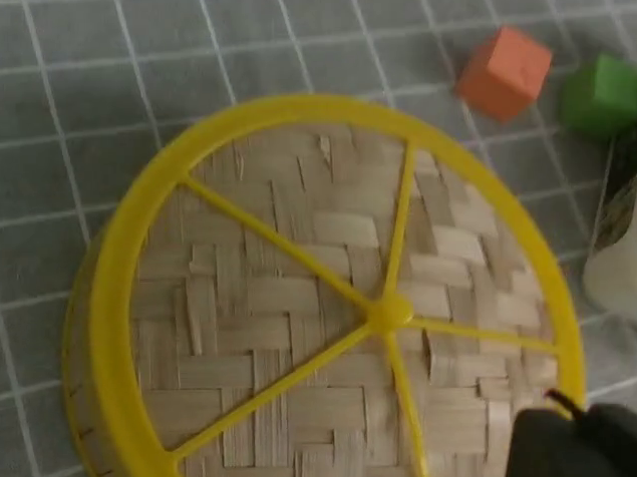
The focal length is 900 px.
Prompt: farther from camera: the spot at pixel x=632, y=78 or the spot at pixel x=146, y=367?
Response: The spot at pixel x=632, y=78

Prompt: The spot at pixel x=388, y=31 or the spot at pixel x=470, y=426, farther from camera?
Response: The spot at pixel x=388, y=31

Prompt: Would you say the spot at pixel x=23, y=46 or the spot at pixel x=566, y=39 is farther from the camera?
Response: The spot at pixel x=566, y=39

Prompt: Give the depth of the spot at pixel x=205, y=365 relative to the camera. (in inches) Round it. Say it as you would aloud.
Response: Thirteen inches

